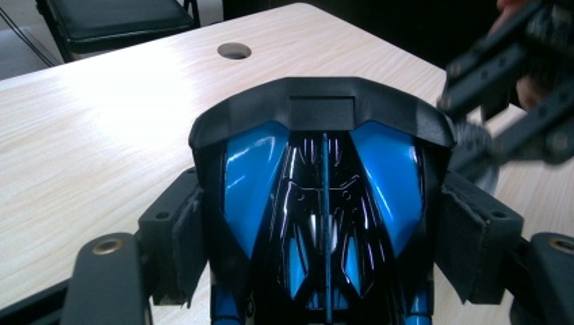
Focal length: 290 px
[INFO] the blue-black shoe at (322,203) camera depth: 7.4 centimetres
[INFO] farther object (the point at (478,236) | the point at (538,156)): The point at (538,156)
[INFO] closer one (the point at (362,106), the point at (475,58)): The point at (362,106)
